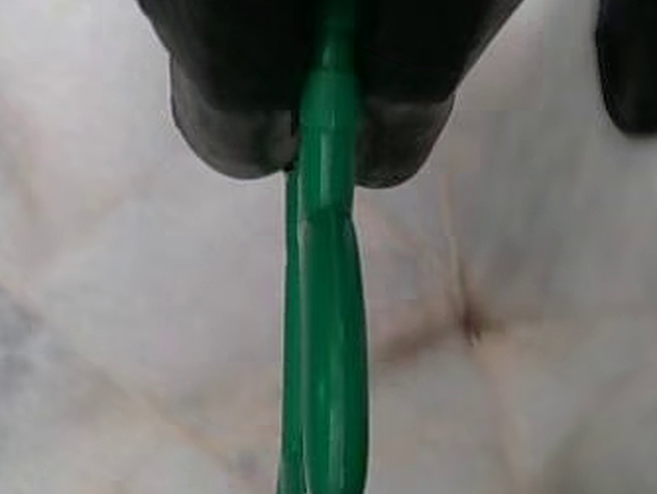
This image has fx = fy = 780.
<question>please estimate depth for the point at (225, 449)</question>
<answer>63 centimetres</answer>
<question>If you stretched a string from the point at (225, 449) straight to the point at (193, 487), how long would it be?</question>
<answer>4 centimetres</answer>
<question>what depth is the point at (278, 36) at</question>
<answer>7 centimetres</answer>
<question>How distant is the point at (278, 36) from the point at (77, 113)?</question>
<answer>58 centimetres</answer>
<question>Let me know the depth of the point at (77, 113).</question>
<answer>61 centimetres</answer>
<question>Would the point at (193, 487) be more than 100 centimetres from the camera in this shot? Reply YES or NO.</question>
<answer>NO</answer>
